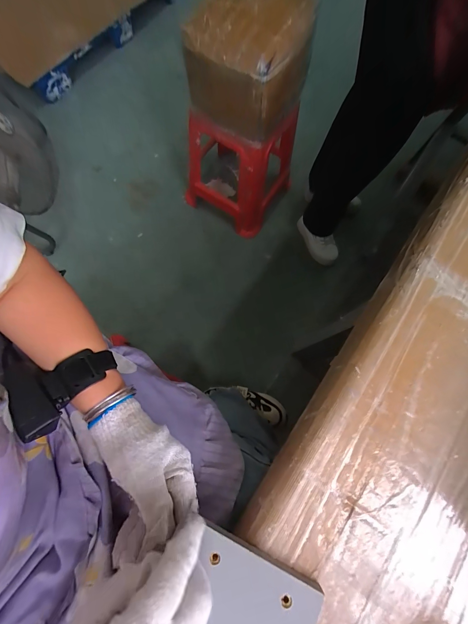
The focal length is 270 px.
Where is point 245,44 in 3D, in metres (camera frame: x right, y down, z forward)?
(0.024, -0.549, 0.554)

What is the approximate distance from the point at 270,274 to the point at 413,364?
849 mm

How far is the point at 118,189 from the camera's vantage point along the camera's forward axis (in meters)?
1.178

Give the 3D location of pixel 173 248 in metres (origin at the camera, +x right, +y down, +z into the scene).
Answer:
(-0.268, -0.285, 1.202)

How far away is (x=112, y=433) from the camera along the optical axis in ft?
0.846

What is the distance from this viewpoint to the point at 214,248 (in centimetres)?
115.2

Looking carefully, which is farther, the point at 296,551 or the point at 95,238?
the point at 95,238

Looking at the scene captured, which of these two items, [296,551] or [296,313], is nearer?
[296,551]

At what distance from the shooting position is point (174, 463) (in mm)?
257

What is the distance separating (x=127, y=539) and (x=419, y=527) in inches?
10.17

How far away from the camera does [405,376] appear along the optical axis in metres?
0.272

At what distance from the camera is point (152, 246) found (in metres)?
1.185

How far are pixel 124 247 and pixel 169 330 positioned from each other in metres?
0.427

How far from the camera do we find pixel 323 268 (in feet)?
3.630

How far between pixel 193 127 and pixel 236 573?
1108mm

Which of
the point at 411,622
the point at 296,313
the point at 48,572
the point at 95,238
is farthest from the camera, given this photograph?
the point at 95,238

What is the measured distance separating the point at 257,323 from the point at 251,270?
23.0 cm

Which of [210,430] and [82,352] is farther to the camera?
[210,430]

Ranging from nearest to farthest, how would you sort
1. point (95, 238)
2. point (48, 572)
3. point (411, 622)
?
point (411, 622) → point (48, 572) → point (95, 238)

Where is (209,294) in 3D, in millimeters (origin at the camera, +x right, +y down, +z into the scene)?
(-105, -72, 1146)

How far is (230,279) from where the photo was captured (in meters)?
1.121

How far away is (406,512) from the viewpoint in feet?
0.794

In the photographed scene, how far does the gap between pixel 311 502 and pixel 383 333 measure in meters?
0.177
